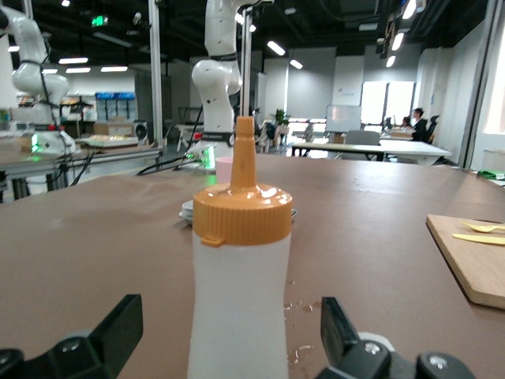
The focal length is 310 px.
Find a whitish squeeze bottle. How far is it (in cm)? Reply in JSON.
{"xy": [241, 216], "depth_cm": 13.8}
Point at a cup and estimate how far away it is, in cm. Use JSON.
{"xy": [223, 162], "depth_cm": 55.7}
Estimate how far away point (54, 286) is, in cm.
35.7
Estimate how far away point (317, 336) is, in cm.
28.9
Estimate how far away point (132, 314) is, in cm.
13.7
